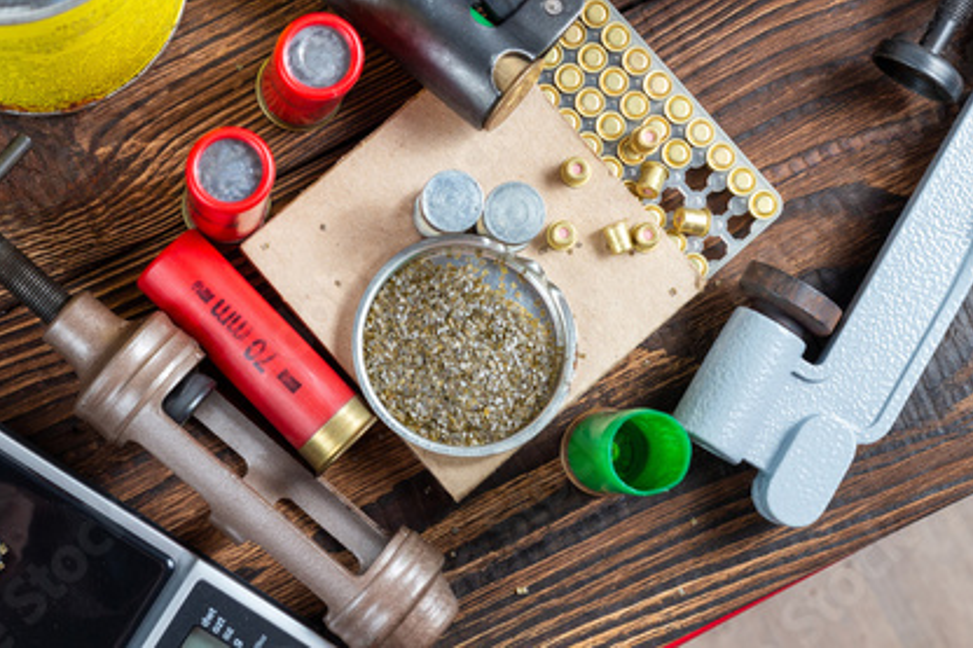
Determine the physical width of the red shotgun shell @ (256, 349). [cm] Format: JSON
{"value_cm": 2.1}
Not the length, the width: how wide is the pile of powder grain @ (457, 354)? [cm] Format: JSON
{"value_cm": 5.3}
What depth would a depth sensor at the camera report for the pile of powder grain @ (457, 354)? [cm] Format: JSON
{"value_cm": 44.9}
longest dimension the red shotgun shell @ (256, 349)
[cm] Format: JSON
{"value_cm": 6.9}
